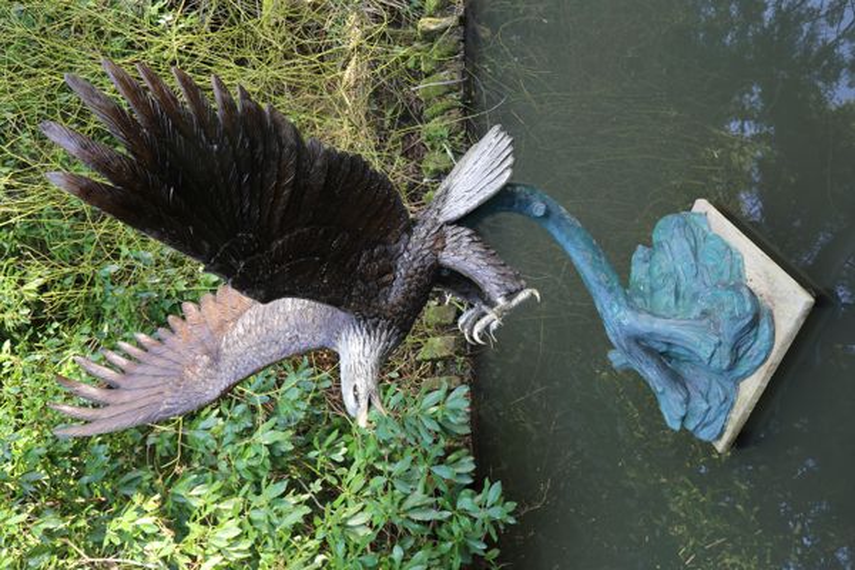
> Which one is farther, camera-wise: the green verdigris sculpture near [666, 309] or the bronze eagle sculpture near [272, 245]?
green verdigris sculpture
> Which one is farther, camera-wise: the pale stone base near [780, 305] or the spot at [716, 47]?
spot at [716, 47]
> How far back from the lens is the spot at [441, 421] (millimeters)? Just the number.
2686
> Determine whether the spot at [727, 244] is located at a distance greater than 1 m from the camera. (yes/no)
yes
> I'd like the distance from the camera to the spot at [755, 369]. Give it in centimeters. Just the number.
232.5
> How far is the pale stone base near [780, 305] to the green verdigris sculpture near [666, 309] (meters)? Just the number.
0.261
